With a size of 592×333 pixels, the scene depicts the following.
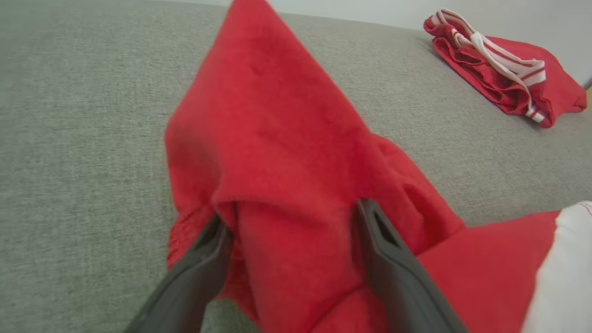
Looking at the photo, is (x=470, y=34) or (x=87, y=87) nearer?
(x=87, y=87)

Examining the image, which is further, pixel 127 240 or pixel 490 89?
pixel 490 89

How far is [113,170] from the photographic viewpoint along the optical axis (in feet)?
0.46

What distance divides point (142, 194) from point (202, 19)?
195mm

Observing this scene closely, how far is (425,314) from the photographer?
6.2 cm

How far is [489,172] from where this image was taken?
222 mm

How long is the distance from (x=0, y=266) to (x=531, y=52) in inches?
21.26

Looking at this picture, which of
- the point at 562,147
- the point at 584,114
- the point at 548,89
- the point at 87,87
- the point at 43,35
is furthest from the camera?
the point at 584,114

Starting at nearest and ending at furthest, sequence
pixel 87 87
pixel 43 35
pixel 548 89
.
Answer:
pixel 87 87
pixel 43 35
pixel 548 89

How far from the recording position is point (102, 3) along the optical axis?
244mm

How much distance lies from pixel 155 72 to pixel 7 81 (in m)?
0.08

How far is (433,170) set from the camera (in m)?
0.20

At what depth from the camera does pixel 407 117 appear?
0.24 metres

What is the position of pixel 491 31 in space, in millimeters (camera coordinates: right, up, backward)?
(453, 313, -685)

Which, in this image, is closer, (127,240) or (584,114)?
(127,240)

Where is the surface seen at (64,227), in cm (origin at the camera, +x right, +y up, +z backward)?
(-9.5, -2.5, -11.7)

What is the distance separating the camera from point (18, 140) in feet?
0.44

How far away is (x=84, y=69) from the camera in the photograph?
0.18 m

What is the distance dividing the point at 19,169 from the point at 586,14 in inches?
45.79

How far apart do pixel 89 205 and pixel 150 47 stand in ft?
0.43

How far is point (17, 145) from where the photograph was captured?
13.4 cm

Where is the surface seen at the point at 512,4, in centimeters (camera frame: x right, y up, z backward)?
(47.8, 35.8, -64.7)

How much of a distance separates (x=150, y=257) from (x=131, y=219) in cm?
2.0
